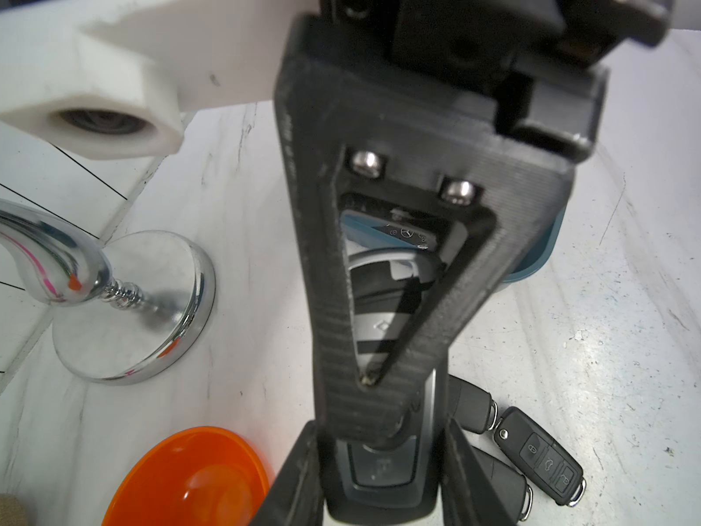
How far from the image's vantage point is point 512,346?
25.0 cm

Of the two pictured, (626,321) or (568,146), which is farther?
(626,321)

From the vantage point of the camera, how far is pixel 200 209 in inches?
14.13

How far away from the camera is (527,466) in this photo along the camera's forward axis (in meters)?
0.203

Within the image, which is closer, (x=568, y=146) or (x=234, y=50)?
(x=568, y=146)

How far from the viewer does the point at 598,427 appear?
0.712 ft

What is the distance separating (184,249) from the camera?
317 mm

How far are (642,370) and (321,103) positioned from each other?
0.327 metres

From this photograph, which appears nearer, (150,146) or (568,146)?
(568,146)

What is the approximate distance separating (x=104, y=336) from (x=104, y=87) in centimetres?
28.7

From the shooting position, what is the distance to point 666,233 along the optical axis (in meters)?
0.266

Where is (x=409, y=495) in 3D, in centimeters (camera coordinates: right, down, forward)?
(1.5, 5.6, 7.5)

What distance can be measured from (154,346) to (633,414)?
41.0 centimetres

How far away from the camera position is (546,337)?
248 millimetres

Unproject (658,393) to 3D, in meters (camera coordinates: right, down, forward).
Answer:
(0.254, 0.101, 0.218)

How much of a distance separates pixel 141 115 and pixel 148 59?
0.013 metres

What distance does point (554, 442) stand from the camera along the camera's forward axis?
8.07 inches
